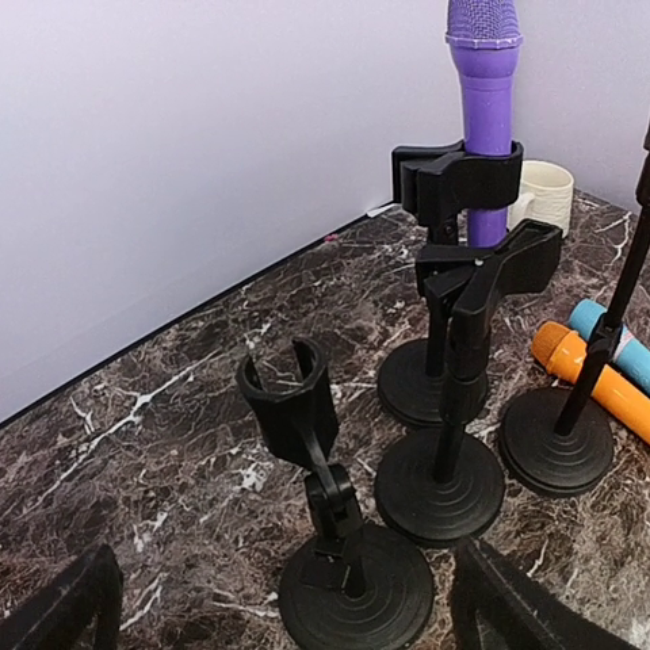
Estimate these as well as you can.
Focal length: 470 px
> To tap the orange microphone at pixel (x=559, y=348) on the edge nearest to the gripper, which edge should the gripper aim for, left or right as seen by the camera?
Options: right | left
left
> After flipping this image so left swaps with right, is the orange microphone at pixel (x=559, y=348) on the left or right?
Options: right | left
left
